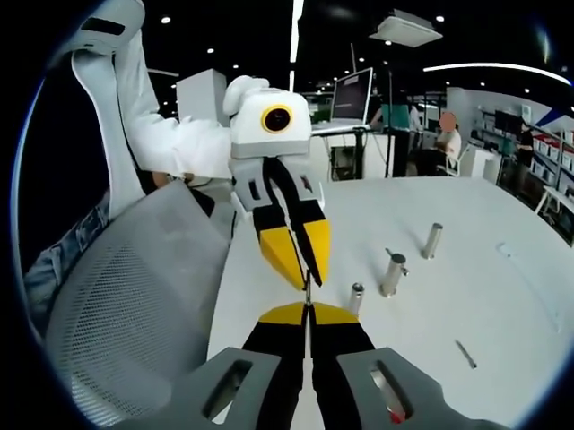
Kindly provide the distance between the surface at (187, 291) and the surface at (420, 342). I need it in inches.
12.8 inches.
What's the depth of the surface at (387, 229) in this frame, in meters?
0.364 meters.
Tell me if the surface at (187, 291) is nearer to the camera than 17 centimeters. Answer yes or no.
No.
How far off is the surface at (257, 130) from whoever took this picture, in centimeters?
14.9 centimeters.
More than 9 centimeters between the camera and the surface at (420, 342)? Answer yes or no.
Yes.
